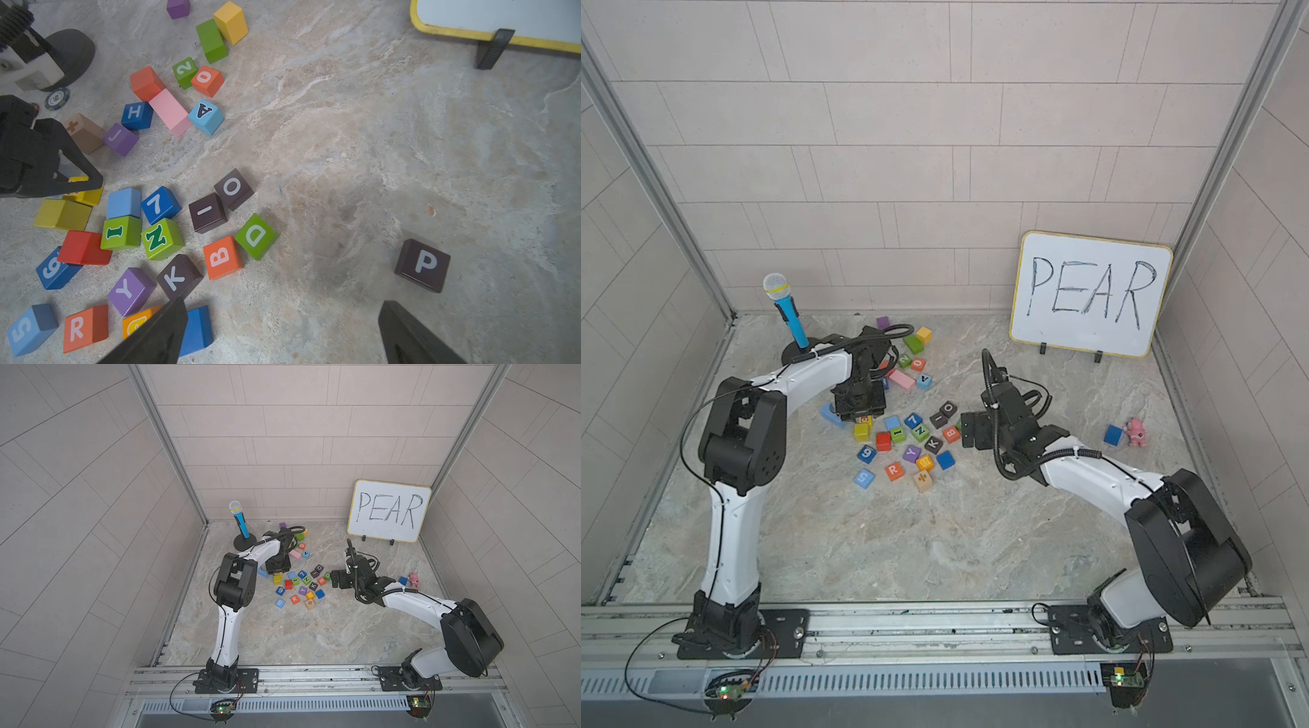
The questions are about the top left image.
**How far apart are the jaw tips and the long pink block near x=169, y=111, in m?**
0.263

